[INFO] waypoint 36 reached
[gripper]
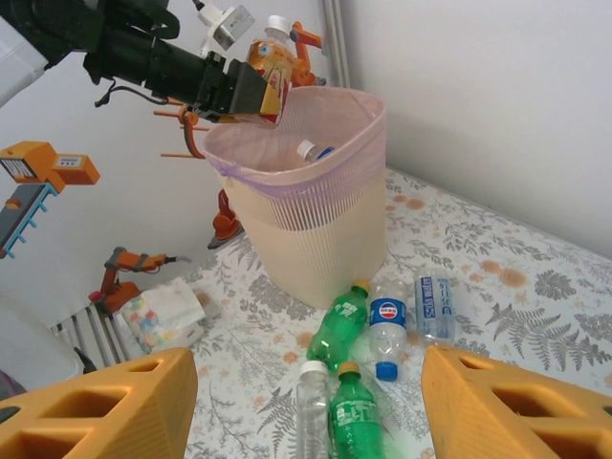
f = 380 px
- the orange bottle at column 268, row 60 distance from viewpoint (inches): 17.8
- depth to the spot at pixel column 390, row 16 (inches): 30.7
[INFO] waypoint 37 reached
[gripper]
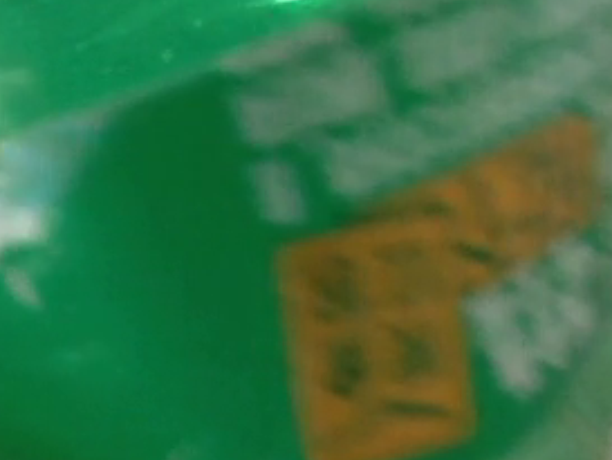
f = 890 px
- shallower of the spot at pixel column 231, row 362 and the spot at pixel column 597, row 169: spot at pixel column 231, row 362
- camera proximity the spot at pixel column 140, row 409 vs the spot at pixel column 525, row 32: spot at pixel column 140, row 409
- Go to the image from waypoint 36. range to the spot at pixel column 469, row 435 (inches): 2.8
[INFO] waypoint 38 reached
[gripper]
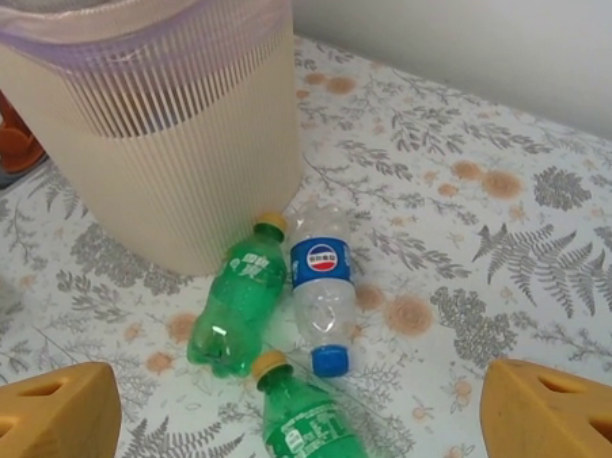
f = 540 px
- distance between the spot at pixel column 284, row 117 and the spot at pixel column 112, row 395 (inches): 17.0
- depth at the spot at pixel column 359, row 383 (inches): 18.0
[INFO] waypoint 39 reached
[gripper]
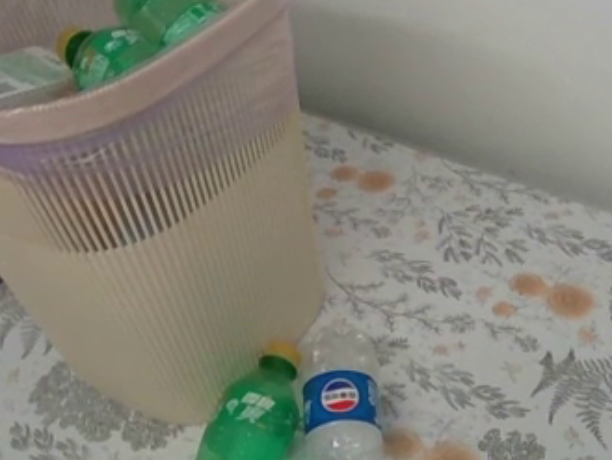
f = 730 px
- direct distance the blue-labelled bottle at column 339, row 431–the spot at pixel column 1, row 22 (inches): 15.8
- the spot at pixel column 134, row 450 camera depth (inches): 22.9
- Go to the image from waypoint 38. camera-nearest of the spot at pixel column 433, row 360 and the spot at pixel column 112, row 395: spot at pixel column 112, row 395
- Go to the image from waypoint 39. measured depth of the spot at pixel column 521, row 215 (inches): 28.3
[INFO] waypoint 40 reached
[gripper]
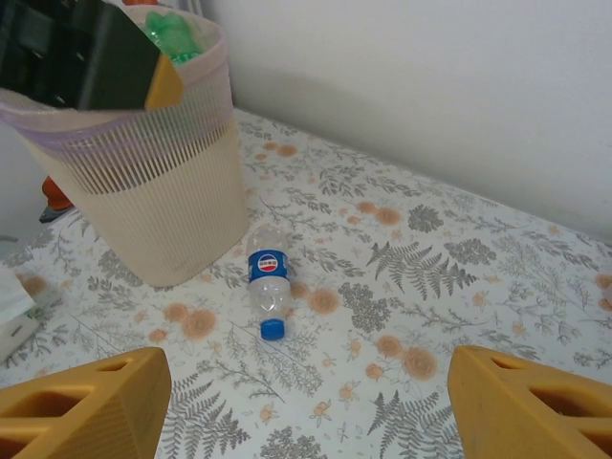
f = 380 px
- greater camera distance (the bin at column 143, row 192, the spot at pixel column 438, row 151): spot at pixel column 438, row 151
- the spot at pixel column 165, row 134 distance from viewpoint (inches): 15.4
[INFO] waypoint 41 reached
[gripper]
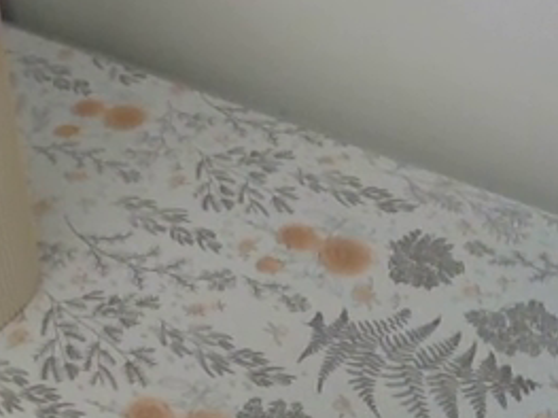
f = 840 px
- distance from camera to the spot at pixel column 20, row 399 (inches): 21.2
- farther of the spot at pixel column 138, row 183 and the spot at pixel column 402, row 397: spot at pixel column 138, row 183
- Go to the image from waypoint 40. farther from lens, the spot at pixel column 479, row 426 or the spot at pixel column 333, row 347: spot at pixel column 333, row 347
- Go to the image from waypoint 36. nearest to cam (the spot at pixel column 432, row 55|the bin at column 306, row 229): bin at column 306, row 229
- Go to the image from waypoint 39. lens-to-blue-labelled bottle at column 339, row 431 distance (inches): 19.5
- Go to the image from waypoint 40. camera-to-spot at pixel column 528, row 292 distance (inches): 20.4
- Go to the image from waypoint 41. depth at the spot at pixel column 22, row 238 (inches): 22.3
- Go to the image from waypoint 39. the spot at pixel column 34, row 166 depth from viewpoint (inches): 16.4
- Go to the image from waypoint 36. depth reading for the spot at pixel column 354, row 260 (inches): 24.2
